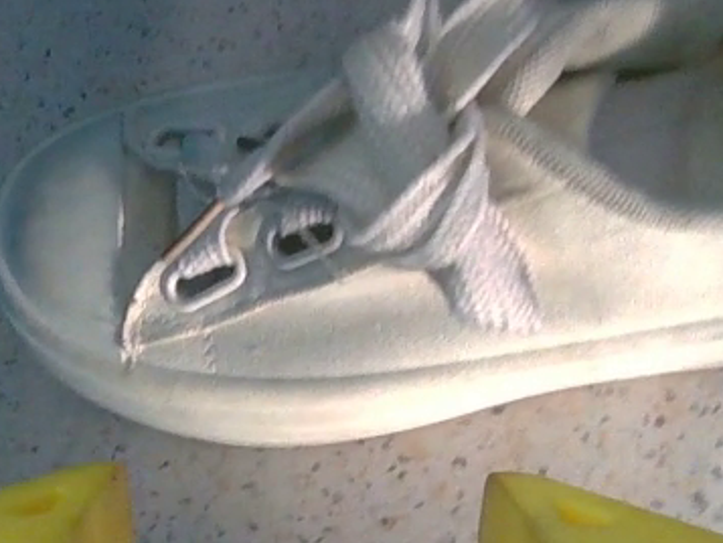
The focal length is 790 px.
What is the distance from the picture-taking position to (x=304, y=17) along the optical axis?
0.871 feet

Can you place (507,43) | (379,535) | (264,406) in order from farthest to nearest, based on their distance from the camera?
(379,535), (264,406), (507,43)

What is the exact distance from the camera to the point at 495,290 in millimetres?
141

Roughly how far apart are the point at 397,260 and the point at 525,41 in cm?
5.1

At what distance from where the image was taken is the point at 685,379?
214mm

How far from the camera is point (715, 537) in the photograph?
77 millimetres

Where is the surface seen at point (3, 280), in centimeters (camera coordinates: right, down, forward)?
(-9.6, 0.2, 20.3)

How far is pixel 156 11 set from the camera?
0.909ft

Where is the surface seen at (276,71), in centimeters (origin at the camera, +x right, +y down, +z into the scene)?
(-2.9, -6.7, 26.1)

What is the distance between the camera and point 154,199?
0.20m

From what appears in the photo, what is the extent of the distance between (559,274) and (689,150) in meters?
0.07

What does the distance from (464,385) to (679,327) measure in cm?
4.9

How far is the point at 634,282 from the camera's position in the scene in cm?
15.8

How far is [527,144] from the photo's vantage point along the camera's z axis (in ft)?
0.48

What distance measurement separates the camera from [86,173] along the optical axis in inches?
7.98

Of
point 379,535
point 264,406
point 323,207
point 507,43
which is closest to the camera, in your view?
point 507,43

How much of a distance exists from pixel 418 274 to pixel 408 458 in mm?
70

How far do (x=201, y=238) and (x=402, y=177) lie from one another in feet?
0.23

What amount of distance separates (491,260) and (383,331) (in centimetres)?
4.6

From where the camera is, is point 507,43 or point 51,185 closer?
point 507,43

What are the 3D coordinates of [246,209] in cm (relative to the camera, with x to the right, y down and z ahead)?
(-2.7, -1.4, 18.2)

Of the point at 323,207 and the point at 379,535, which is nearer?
the point at 323,207

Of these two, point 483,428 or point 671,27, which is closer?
point 671,27
